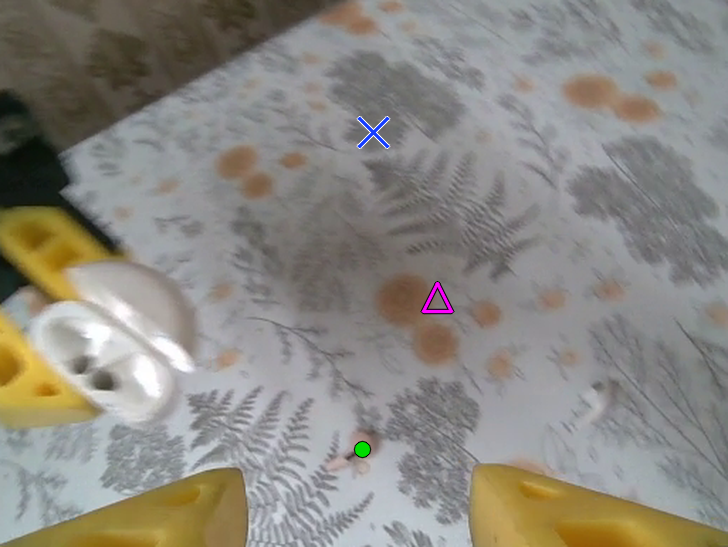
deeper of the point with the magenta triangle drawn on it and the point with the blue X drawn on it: The point with the blue X drawn on it
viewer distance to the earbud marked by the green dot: 33.5 cm
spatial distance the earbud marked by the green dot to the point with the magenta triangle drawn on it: 11.4 cm
